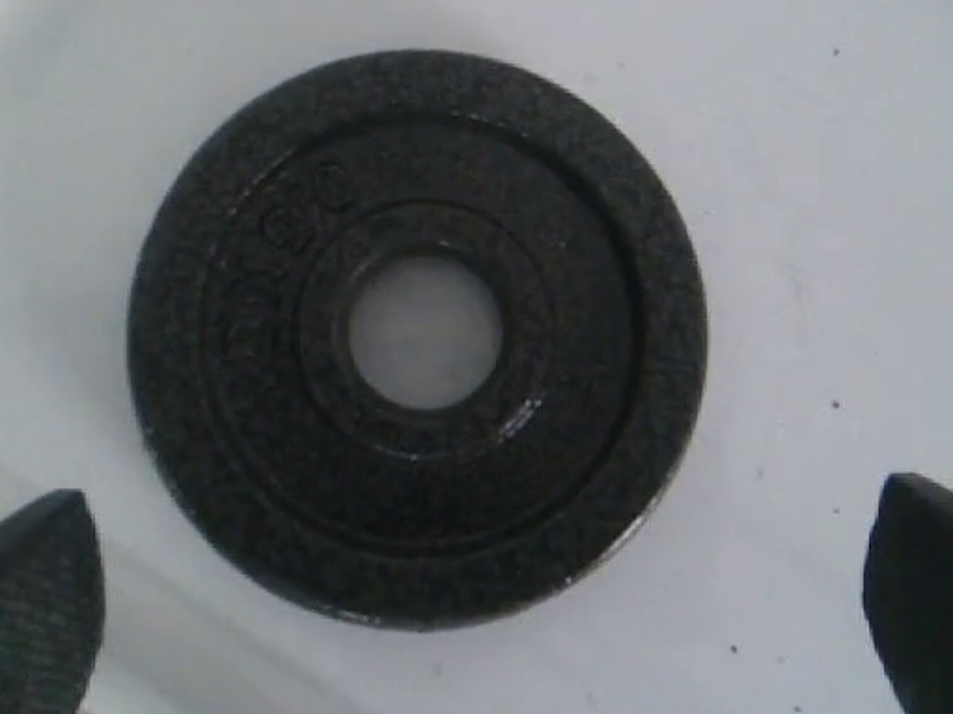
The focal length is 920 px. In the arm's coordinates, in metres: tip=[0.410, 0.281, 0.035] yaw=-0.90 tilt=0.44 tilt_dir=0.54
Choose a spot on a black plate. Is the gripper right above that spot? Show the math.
Black plate: at (420, 334)
Spot straight below the gripper: (471, 516)
Error right in the image ≈ -0.008 m
Error up in the image ≈ 0.028 m
Image right, in the arm's axes = (cos(yaw), sin(yaw)) = (cos(-0.90), sin(-0.90)) = (0.622, -0.783)
Image up, in the arm's axes = (-sin(yaw), cos(yaw)) = (0.783, 0.622)
Move = error right × image right + error up × image up = -0.008 × (0.622, -0.783) + 0.028 × (0.783, 0.622) = (0.017, 0.024) m
New position = tip + move = (0.410, 0.281) + (0.017, 0.024) = (0.427, 0.305) m
Length of the move = √(0.017² + 0.024²) = 0.029 m
Lined up (within 0.02 m)? 0.029 ≥ 0.02, so no
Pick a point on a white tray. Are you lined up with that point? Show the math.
White tray: at (864, 172)
Spot straight below the gripper: (471, 516)
Error right in the image ≈ 0.071 m
Error up in the image ≈ 0.059 m
Image right, in the arm's axes = (cos(yaw), sin(yaw)) = (cos(-0.90), sin(-0.90)) = (0.622, -0.783)
Image up, in the arm's axes = (-sin(yaw), cos(yaw)) = (0.783, 0.622)
Move = error right × image right + error up × image up = 0.071 × (0.622, -0.783) + 0.059 × (0.783, 0.622) = (0.090, -0.019) m
New position = tip + move = (0.410, 0.281) + (0.090, -0.019) = (0.500, 0.262) m
Length of the move = √(0.090² + (-0.019)²) = 0.092 m
Lined up (within 0.02 m)? 0.092 ≥ 0.02, so no
